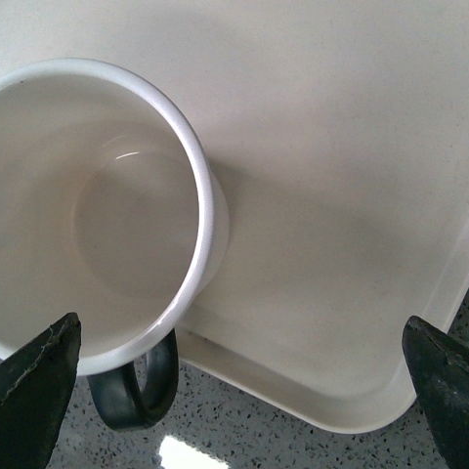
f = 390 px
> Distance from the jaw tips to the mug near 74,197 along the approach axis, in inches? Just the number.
4
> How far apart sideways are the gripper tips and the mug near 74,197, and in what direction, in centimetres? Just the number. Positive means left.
8
